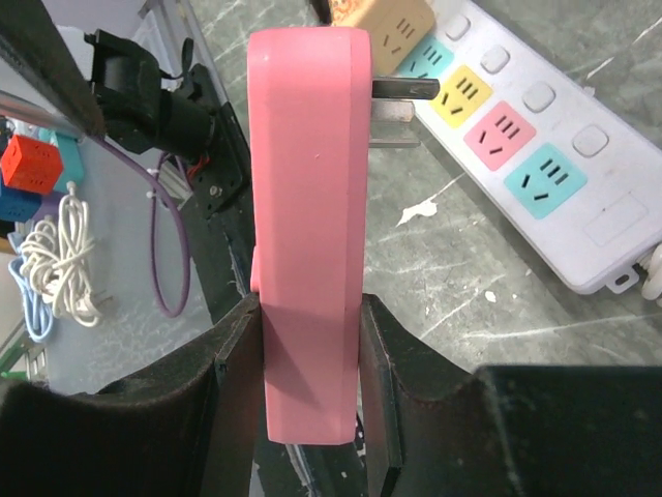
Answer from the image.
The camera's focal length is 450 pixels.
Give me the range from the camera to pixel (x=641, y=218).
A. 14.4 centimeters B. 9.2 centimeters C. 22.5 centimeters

C. 22.5 centimeters

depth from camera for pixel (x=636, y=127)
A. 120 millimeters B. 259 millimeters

B. 259 millimeters

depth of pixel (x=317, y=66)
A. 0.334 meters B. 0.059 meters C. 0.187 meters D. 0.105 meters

D. 0.105 meters

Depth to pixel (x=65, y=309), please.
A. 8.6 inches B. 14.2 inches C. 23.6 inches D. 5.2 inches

C. 23.6 inches

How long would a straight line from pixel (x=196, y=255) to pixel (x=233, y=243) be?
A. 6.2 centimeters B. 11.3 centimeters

A. 6.2 centimeters

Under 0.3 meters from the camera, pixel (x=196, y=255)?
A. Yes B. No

B. No

